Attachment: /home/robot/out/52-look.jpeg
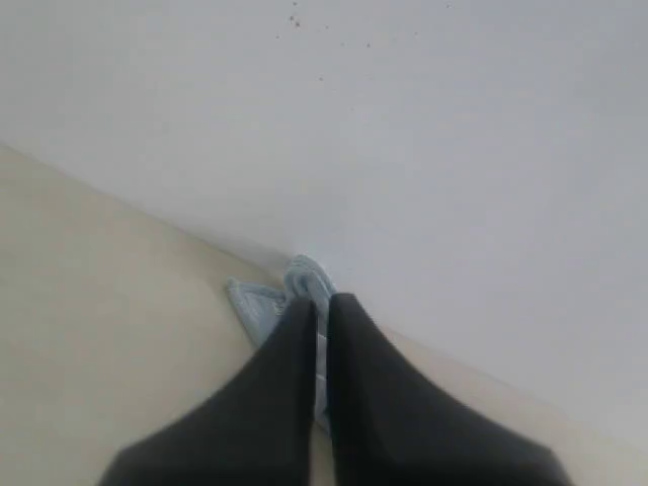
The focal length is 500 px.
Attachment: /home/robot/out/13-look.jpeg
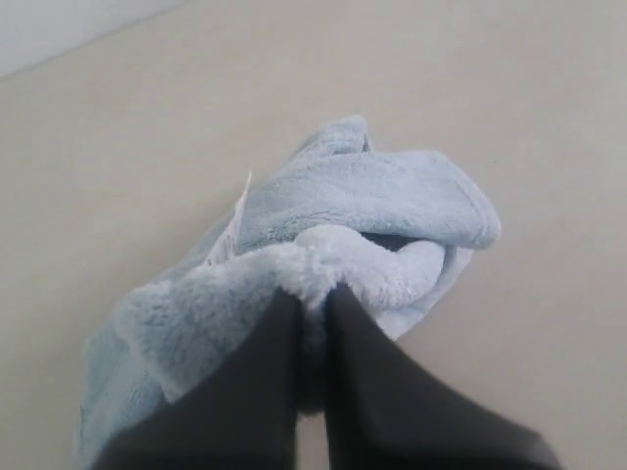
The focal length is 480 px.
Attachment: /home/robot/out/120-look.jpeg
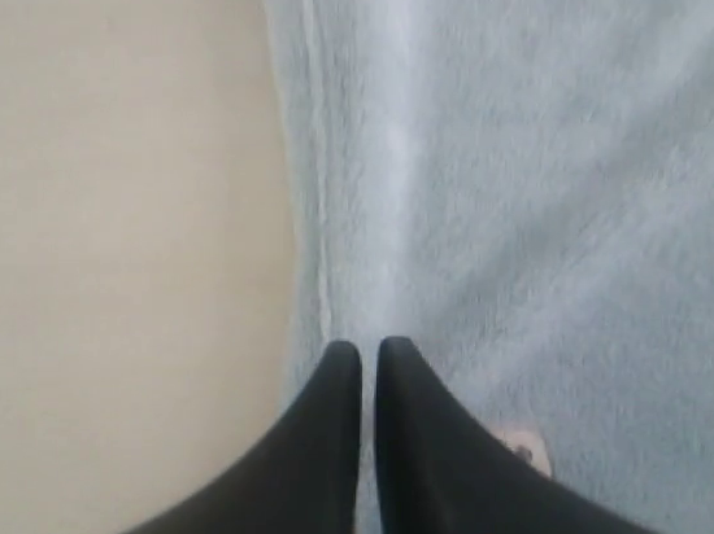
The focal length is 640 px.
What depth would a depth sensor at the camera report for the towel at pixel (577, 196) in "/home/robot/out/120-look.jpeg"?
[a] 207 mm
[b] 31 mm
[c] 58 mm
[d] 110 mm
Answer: a
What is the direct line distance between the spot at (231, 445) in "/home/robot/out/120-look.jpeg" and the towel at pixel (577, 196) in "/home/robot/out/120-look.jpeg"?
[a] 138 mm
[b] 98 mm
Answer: a
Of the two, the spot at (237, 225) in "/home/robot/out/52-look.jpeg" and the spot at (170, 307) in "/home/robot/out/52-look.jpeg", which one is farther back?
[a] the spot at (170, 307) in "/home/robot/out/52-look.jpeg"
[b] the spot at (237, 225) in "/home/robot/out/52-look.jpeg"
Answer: b
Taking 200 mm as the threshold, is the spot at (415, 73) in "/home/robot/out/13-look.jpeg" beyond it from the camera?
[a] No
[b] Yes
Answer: b
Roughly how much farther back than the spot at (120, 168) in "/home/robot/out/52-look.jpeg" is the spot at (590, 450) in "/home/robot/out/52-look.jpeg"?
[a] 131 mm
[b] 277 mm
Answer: b
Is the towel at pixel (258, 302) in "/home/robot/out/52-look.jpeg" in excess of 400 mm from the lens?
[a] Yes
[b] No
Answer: a
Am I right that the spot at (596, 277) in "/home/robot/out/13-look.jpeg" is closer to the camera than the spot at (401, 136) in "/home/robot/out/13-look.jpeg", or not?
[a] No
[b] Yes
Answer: b
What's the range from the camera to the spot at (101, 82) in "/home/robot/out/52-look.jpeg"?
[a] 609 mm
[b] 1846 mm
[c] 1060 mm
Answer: a
